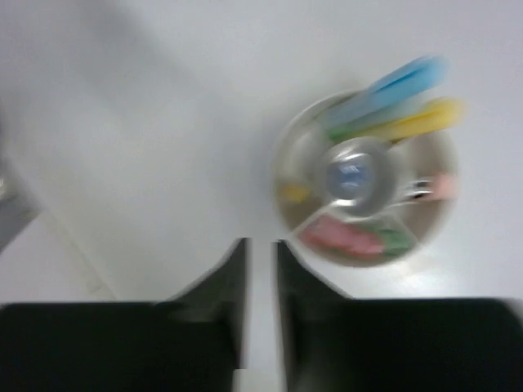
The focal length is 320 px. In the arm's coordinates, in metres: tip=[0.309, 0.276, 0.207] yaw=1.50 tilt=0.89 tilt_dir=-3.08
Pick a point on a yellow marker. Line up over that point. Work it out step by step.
Yellow marker: pixel (440, 113)
Spot straight below the gripper: (286, 228)
Gap right in the picture ≈ 0.112 m
Gap up in the picture ≈ 0.083 m
Picture right, in the arm's axes = (cos(yaw), sin(yaw)) = (cos(1.50), sin(1.50)) = (0.071, 0.997)
Picture up, in the arm's axes = (-sin(yaw), cos(yaw)) = (-0.997, 0.071)
Move = gap right × picture right + gap up × picture up = 0.112 × (0.071, 0.997) + 0.083 × (-0.997, 0.071) = (-0.075, 0.118) m
Target = tip + move = (0.309, 0.276) + (-0.075, 0.118) = (0.234, 0.394) m
Distance to move = √((-0.075)² + 0.118²) = 0.140 m
Lined up before the move (within 0.02 m)? 0.140 ≥ 0.02, so no
